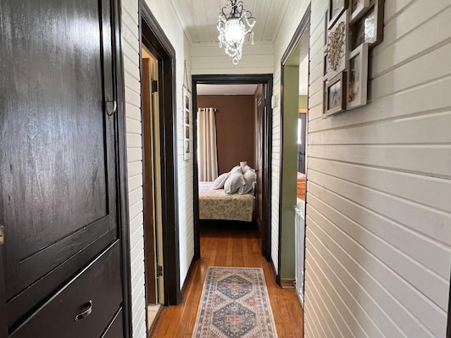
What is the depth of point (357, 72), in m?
1.023
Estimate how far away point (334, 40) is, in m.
1.194
